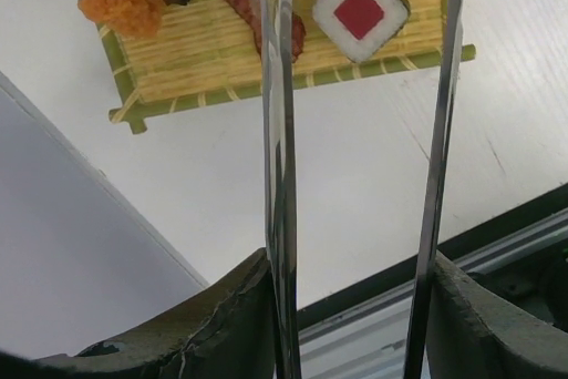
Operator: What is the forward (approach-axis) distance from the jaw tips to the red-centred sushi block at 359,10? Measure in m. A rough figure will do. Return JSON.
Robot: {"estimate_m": 0.16}
